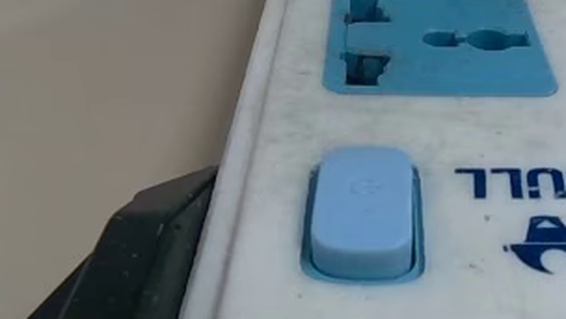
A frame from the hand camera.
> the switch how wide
1.1 centimeters
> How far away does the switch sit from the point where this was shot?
7.8 centimeters
